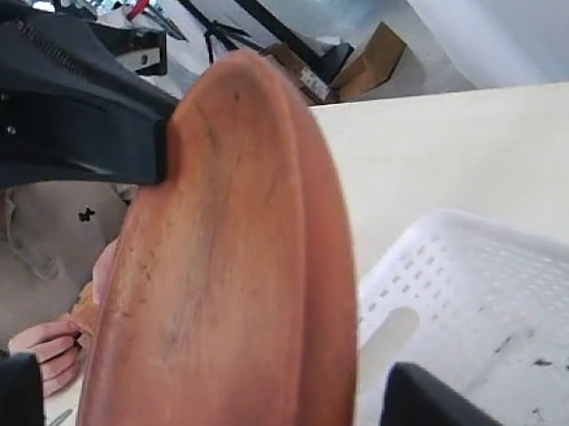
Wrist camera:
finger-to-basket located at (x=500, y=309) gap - 243 mm
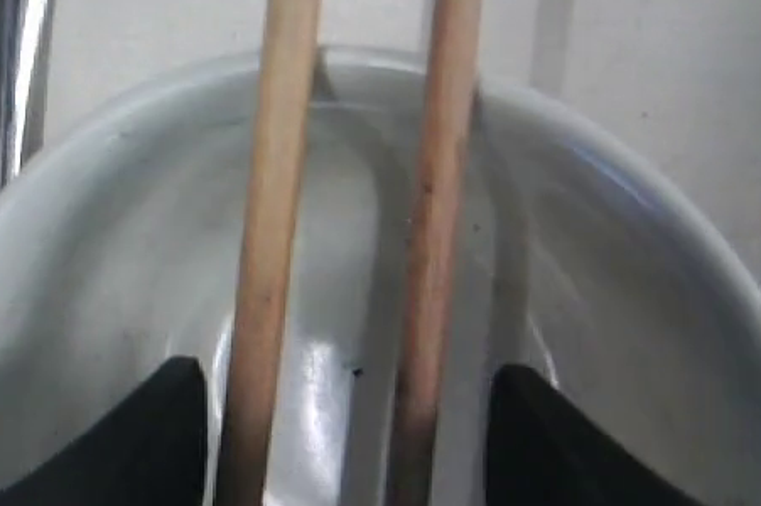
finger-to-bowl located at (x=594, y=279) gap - 54 mm
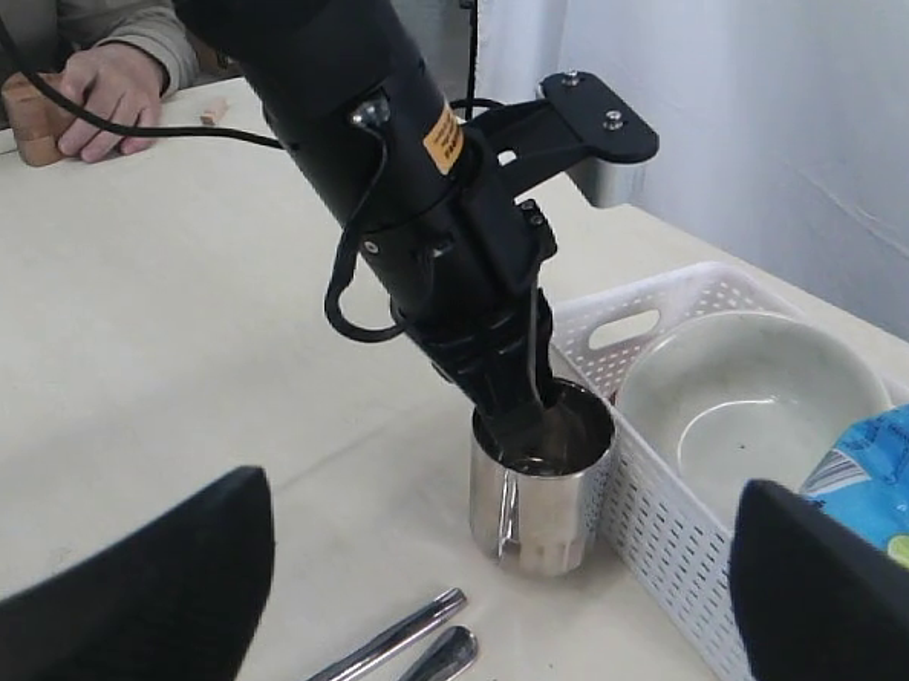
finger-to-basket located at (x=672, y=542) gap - 248 mm
